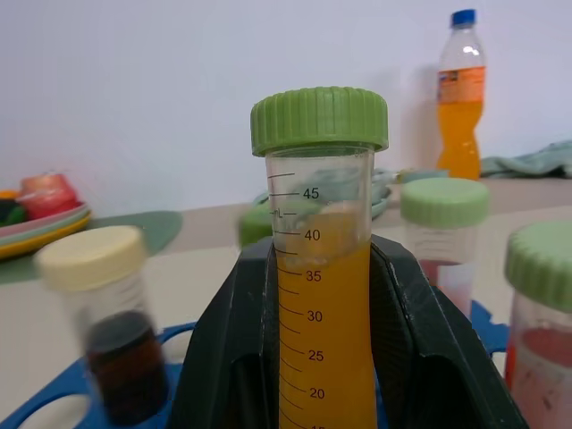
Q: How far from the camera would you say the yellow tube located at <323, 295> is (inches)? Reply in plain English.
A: The yellow tube located at <323, 295> lies at roughly 3.3 in from the camera.
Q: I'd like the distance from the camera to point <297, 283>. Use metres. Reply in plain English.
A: From where the picture was taken, point <297, 283> is about 0.085 m away.
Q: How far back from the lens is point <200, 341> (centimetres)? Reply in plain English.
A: Point <200, 341> sits 6.2 cm from the camera.
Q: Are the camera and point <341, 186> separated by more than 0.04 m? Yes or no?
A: yes
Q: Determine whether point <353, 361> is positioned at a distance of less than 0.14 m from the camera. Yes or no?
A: yes
